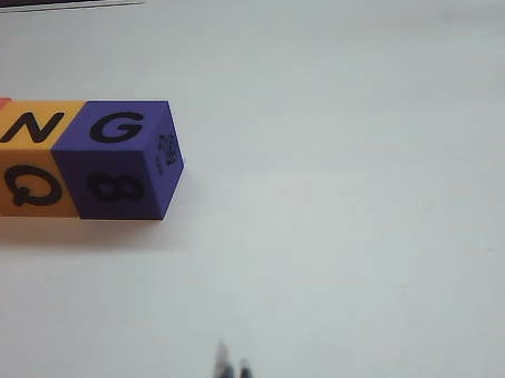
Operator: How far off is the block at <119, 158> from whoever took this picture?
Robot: Approx. 26.7 centimetres
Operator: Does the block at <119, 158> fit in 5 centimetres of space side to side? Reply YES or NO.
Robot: NO
